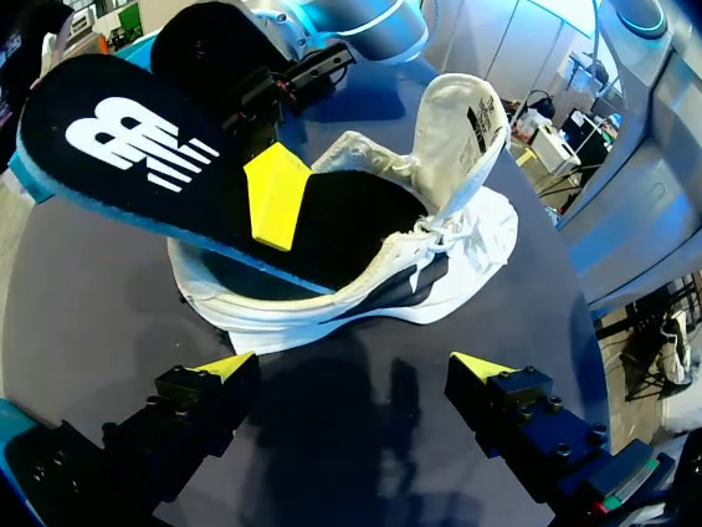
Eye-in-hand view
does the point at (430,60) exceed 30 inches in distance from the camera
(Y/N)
Y.

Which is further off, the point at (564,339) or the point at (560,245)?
The point at (560,245).

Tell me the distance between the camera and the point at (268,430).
7 inches.

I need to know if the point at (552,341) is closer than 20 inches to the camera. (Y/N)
Y.

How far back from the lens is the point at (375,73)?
17 inches.

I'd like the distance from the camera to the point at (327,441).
7 inches.

